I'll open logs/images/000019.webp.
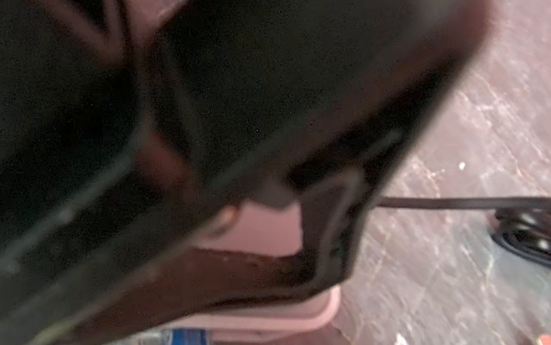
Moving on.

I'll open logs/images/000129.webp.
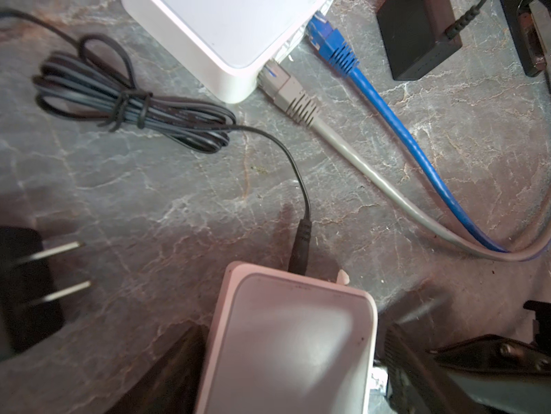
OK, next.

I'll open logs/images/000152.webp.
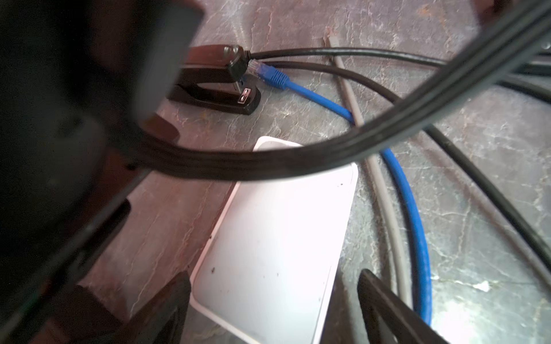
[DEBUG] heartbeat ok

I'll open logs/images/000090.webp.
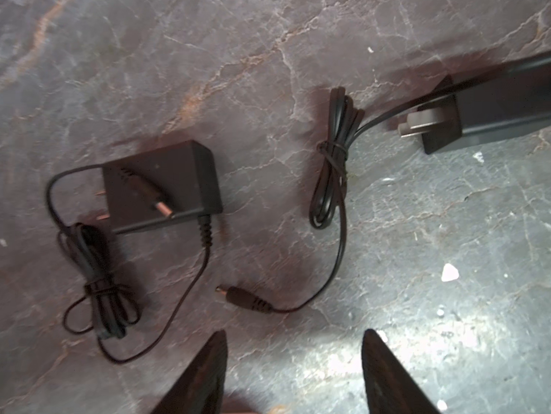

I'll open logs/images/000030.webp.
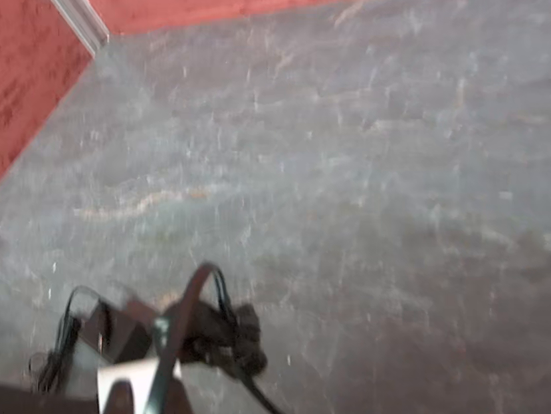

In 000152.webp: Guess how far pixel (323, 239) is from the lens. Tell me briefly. About 12.1 centimetres.
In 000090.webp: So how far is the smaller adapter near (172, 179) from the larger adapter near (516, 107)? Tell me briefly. Approximately 15.3 centimetres.
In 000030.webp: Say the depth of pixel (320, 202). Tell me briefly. 36.7 centimetres or so.
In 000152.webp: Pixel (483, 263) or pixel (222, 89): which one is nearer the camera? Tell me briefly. It's pixel (483, 263).
